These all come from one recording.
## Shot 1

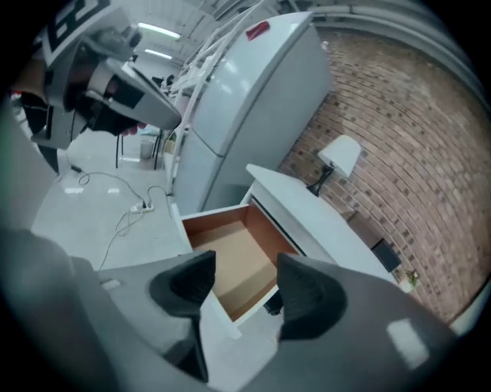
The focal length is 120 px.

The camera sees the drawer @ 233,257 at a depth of 37.9 cm.
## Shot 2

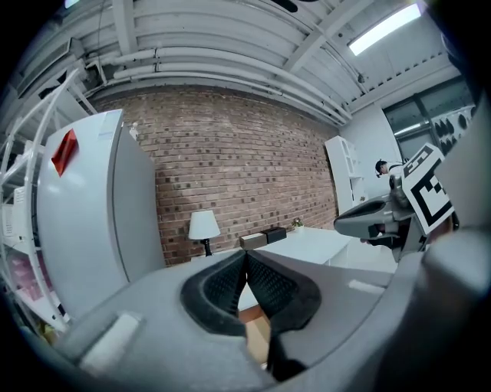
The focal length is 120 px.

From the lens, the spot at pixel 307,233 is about 104.6 cm away.
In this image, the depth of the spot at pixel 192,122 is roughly 97.3 cm.
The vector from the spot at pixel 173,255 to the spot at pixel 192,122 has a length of 121.0 cm.
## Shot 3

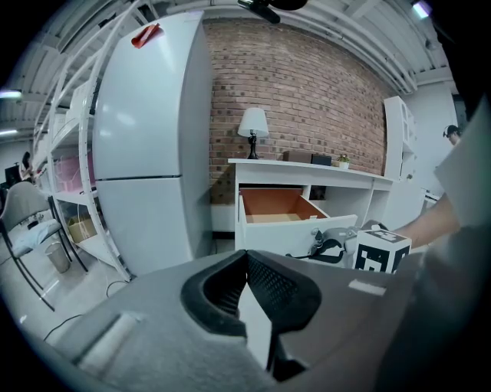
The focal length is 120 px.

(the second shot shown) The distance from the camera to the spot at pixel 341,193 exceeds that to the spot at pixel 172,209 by 67.7 cm.
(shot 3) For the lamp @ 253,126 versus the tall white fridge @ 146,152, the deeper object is the lamp.
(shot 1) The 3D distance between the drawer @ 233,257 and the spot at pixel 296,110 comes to 81.7 cm.
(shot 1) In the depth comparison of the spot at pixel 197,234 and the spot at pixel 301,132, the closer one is the spot at pixel 197,234.
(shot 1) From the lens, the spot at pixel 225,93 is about 45.1 cm away.
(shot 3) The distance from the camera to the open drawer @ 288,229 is 22.1 cm.
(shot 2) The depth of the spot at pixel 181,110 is 94.1 cm.
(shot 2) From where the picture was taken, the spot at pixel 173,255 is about 78.4 cm away.
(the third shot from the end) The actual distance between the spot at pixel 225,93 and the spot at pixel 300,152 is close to 66.8 cm.
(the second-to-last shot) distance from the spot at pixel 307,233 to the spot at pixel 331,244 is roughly 33.5 cm
